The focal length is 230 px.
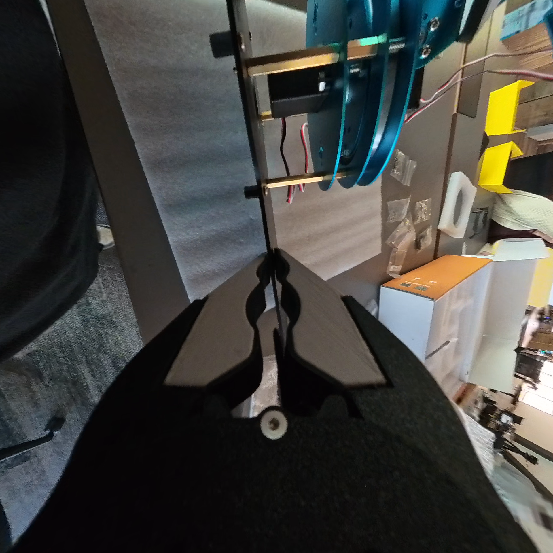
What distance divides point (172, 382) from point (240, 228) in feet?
0.603

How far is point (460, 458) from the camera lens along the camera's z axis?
4.9 centimetres

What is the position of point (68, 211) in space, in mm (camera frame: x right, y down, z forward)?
(-117, -36, 130)

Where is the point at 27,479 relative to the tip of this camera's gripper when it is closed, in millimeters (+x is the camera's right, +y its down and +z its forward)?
(-1116, 927, 889)

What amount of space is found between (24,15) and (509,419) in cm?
665.5

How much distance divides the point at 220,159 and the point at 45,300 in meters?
0.205

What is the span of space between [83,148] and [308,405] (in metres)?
0.212

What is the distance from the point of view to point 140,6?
156 millimetres

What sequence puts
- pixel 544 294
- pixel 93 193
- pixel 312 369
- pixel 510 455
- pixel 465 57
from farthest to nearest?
pixel 510 455 → pixel 544 294 → pixel 465 57 → pixel 93 193 → pixel 312 369

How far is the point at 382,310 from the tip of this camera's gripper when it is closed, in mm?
337

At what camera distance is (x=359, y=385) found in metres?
0.063

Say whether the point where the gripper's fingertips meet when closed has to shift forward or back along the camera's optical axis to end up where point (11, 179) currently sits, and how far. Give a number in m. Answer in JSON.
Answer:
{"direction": "back", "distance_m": 0.051}

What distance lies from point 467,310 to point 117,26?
68.5 cm

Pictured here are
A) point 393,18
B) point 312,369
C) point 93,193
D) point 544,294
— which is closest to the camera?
point 312,369

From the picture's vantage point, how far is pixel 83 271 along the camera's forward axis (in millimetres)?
191

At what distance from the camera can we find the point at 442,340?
459 mm

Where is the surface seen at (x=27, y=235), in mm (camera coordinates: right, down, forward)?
(-123, -20, 114)

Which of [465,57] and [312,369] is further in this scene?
[465,57]

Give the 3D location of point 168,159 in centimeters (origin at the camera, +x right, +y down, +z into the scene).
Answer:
(-8.5, -9.3, 18.4)

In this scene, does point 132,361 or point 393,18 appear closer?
point 132,361

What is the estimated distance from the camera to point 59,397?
3.452 feet

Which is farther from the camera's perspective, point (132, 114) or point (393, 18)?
point (132, 114)

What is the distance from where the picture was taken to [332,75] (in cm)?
10.5

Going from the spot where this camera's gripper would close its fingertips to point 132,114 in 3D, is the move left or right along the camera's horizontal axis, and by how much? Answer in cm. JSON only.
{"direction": "left", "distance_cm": 10.2}

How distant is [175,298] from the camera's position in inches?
8.32

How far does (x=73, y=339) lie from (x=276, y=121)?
1291 millimetres

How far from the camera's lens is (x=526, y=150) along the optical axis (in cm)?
400.3
